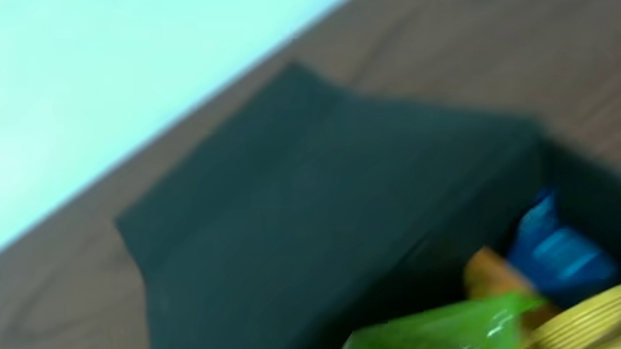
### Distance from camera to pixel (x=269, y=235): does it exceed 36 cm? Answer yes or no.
No

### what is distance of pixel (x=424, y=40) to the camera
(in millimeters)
364 mm

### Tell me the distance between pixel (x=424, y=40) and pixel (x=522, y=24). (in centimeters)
6.6 cm

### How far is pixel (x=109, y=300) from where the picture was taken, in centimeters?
33.8 cm

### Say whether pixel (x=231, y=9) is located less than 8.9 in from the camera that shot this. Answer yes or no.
No

